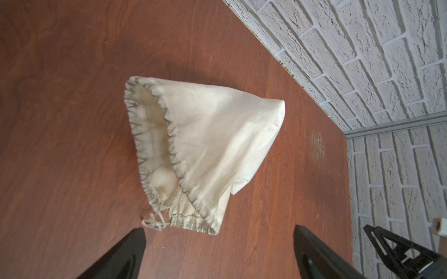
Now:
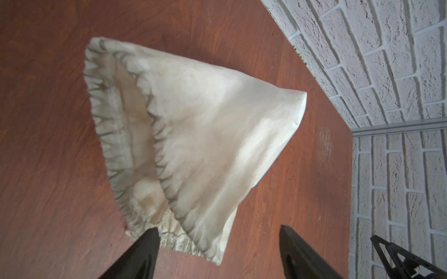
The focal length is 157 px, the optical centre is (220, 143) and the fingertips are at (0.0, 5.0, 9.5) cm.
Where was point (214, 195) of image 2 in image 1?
[210, 178]
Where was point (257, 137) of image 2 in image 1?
[242, 136]
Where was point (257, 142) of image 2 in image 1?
[243, 140]
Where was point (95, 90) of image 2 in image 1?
[131, 107]
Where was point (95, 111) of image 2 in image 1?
[131, 120]
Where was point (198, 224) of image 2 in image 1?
[200, 197]
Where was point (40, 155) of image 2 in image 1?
[78, 160]
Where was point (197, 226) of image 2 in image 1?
[199, 199]
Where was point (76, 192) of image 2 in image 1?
[103, 188]
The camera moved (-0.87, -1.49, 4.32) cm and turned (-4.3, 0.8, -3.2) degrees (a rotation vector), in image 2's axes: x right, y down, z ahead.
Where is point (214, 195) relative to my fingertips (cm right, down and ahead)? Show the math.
Match in image 1: (210, 178)
Lens distortion: small
With the camera's turn undone = (210, 178) rotated by (4.3, -0.8, 3.2) degrees = (206, 165)
Parallax in y = 165 - 195 = -30 px
Pixels from centre = 165 - 143 = 22 px
Depth = (focal length · move down - pixels from centre · move ahead) / parallax = (157 · (-1.49) - 22 · 4.32) / (-30) = (-233.93 - 95.04) / (-30) = -328.97 / (-30) = 11.0 cm
Right of the camera ≈ -0.4 cm
Down from the camera ≈ 3.4 cm
From the fingertips = (right, down, depth) - fingertips = (-0.4, 3.4, 11.0) - (0.0, 5.0, 9.5) = (-0.4, -1.6, 1.5) cm
Between the fingers? no
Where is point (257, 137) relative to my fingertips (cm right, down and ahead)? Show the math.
Match in image 1: (242, 136)
Lens distortion: small
With the camera's turn undone = (242, 136) rotated by (4.3, -0.8, 3.2) degrees = (241, 125)
Parallax in x = 241 - 257 = -16 px
Pixels from centre = 241 - 220 = 21 px
Depth = (focal length · move right - pixels from centre · move ahead) / parallax = (157 · (-0.87) - 21 · 4.32) / (-16) = (-136.59 - 90.72) / (-16) = -227.31 / (-16) = 14.2 cm
Right of the camera = (x - centre x) · depth / focal length = (257 - 220) · 14.2 / 157 = 3.3 cm
Down from the camera = (y - centre y) · depth / focal length = (137 - 143) · 14.2 / 157 = -0.5 cm
From the fingertips = (right, down, depth) - fingertips = (3.3, -0.5, 14.2) - (0.0, 5.0, 9.5) = (3.3, -5.5, 4.7) cm
Between the fingers? no
